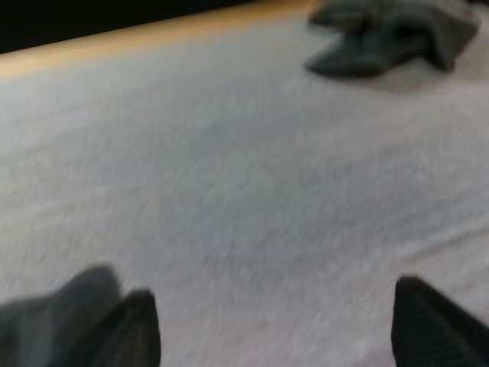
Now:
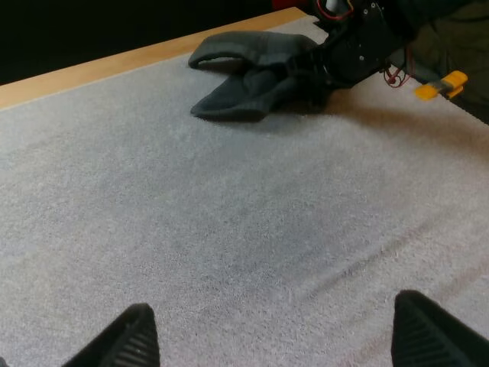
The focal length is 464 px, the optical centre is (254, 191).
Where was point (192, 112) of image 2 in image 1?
[304, 66]
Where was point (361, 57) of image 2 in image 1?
out of view
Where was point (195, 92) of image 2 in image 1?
[310, 46]
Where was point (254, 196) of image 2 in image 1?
[361, 153]
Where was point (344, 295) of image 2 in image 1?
[449, 263]
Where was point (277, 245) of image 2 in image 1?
[381, 204]
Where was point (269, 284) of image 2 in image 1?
[368, 241]
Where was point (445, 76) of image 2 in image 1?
out of view
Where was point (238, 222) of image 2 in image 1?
[342, 176]
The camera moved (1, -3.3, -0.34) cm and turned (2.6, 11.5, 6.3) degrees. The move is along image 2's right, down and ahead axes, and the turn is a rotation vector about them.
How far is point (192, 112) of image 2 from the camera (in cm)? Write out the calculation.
In image 1: (304, 66)
Lens distortion: small
Corrected for the turn = (304, 66) rotated by (-2.6, -11.5, -6.3) degrees = (198, 89)
Disparity in y = 89 − 112 = -23 px
Pixels from centre = 89 − 191 = -102 px
Depth = (focal length × move down − pixels from centre × move ahead) ÷ disparity = (464 × (-3.3) − (-102) × (-0.34)) ÷ (-23) = (-1531.2 − 34.68) ÷ (-23) = -1565.88 ÷ (-23) = 68.1 cm
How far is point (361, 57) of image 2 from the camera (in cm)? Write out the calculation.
In image 1: out of view, so can't triangulate
Depth by eye ≈ 56.9 cm
